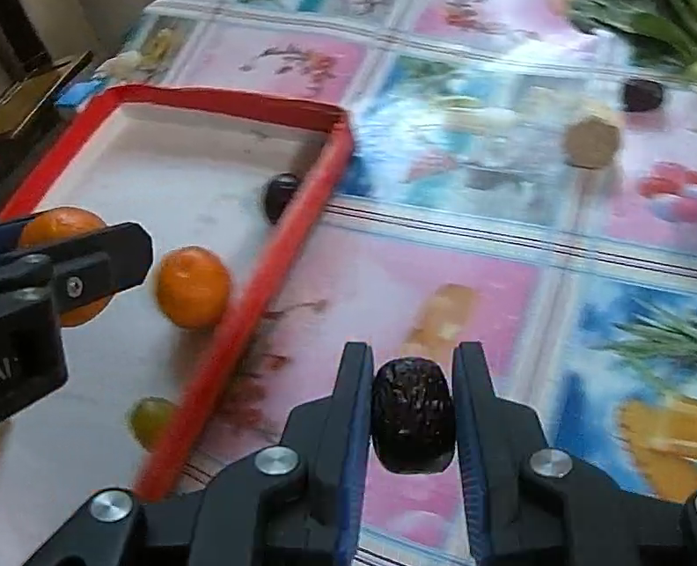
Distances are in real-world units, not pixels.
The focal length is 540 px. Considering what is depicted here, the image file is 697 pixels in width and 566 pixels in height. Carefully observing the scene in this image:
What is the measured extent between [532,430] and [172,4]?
0.42 meters

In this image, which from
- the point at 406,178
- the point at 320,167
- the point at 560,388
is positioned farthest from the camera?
the point at 406,178

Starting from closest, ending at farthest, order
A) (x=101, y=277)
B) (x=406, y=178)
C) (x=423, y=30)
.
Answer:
(x=101, y=277), (x=406, y=178), (x=423, y=30)

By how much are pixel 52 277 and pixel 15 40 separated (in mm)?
1824

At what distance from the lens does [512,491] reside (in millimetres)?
76

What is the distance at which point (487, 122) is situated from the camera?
0.27 metres

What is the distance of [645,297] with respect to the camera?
186 millimetres

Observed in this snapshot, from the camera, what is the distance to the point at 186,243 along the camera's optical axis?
0.27 m

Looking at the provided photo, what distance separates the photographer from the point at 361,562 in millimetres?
162

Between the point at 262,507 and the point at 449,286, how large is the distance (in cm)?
15.5

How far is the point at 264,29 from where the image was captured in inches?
13.79

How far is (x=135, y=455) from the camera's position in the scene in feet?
0.67

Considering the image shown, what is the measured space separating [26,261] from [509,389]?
15.9 cm

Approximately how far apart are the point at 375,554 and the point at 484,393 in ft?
0.31

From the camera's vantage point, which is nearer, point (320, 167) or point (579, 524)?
point (579, 524)

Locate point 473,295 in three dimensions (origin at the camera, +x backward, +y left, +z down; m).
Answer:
(-0.210, -0.049, 0.005)

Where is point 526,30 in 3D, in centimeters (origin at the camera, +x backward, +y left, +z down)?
(-31.1, -11.4, -16.3)

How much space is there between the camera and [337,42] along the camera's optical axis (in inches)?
13.00

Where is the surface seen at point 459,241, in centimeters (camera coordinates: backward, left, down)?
(-22.8, -4.8, -1.7)

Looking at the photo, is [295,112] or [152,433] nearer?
[152,433]

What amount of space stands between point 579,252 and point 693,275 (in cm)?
4.9

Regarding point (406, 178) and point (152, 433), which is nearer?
point (152, 433)

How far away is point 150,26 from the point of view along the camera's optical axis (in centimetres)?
37.6
